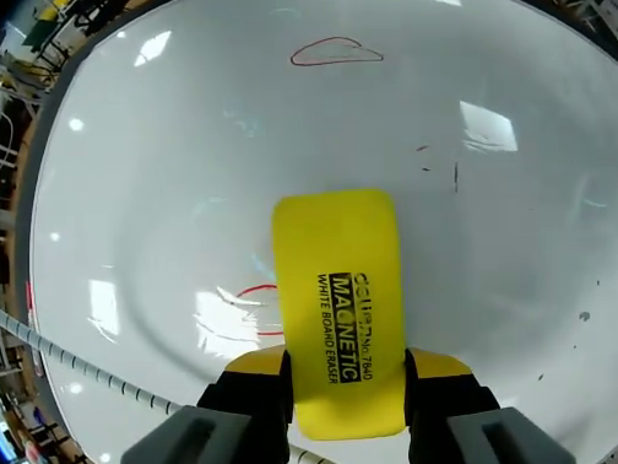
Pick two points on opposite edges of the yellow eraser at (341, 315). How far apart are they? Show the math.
Real span ≈ 4.5 cm
Edges: (284, 320), (401, 310)
Span in the image = sqrt((401 - 284)^2 + (320 - 310)^2) = 117 px
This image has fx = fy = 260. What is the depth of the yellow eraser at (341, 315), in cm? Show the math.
Depth = focal length * real span / span in the image = 260 * 4.5 / 117 = 10.0 cm
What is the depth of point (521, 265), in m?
0.124
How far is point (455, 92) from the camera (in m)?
0.132
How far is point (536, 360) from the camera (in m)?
0.119
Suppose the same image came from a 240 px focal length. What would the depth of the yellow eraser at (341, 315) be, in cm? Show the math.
Depth = focal length * real span / span in the image = 240 * 4.5 / 117 = 9.2 cm
